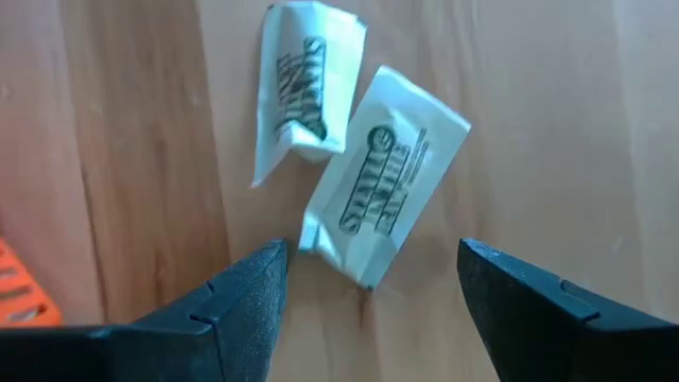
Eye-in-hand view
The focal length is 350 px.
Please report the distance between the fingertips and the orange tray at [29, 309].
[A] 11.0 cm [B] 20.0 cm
A
